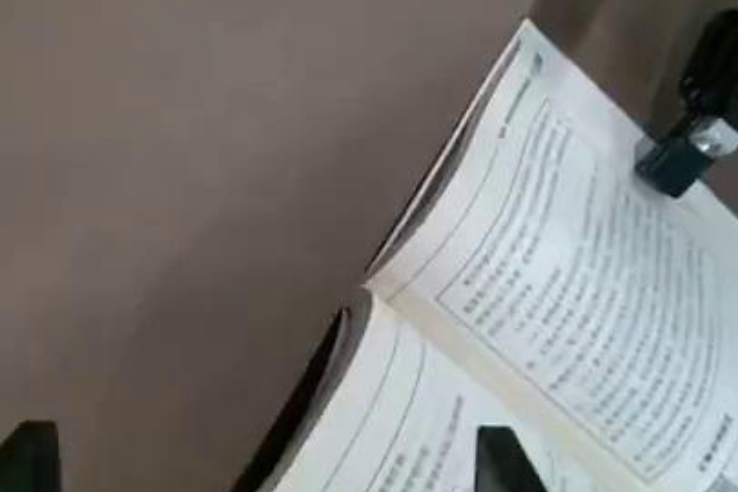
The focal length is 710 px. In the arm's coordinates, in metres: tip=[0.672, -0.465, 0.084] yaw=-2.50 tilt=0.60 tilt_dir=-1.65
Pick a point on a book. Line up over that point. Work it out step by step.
Book: pixel (598, 325)
Going straight down, the gripper lands at: (181, 434)
Gap right in the picture ≈ 0.159 m
Gap up in the picture ≈ 0.040 m
Picture right, in the arm's axes = (cos(yaw), sin(yaw)) = (cos(-2.50), sin(-2.50)) = (-0.801, -0.598)
Picture up, in the arm's axes = (-sin(yaw), cos(yaw)) = (0.598, -0.801)
Move = gap right · picture right + gap up · picture up = 0.159 · (-0.801, -0.598) + 0.040 · (0.598, -0.801) = (-0.103, -0.127) m
Target = tip + move = (0.672, -0.465) + (-0.103, -0.127) = (0.569, -0.592) m
Length of the move = √((-0.103)² + (-0.127)²) = 0.164 m
Lined up before moving (within 0.02 m)? 0.164 ≥ 0.02, so no
